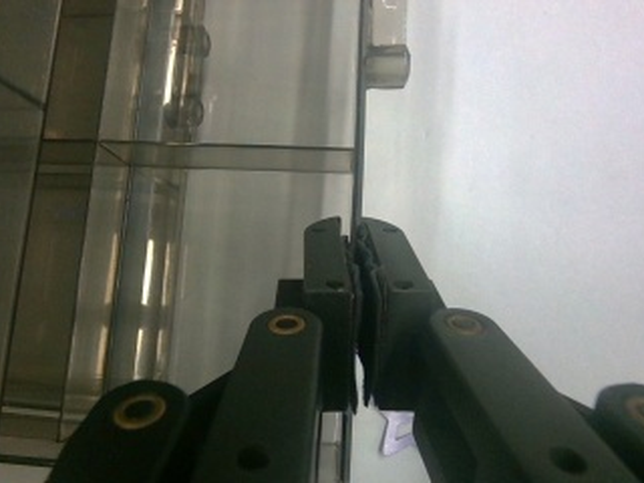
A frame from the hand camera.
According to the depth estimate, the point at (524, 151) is 15.1 cm from the camera.
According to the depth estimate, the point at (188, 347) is 15.3 cm from the camera.
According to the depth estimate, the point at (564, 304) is 14.3 cm from the camera.
